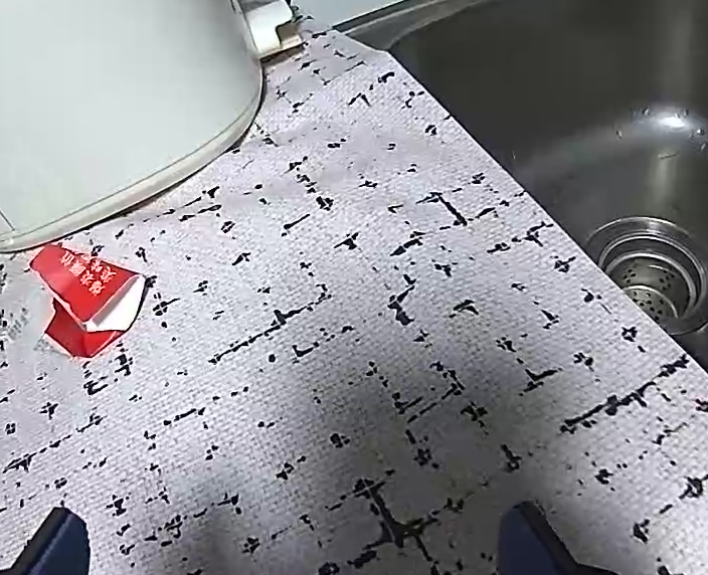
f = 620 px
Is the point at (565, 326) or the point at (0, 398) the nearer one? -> the point at (565, 326)
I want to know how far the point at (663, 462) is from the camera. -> 17.1 centimetres
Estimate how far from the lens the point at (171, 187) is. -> 32.1 centimetres
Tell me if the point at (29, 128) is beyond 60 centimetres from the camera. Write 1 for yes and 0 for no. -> 0
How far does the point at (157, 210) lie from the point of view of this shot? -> 31.4 centimetres
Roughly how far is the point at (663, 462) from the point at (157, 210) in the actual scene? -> 26.4 centimetres
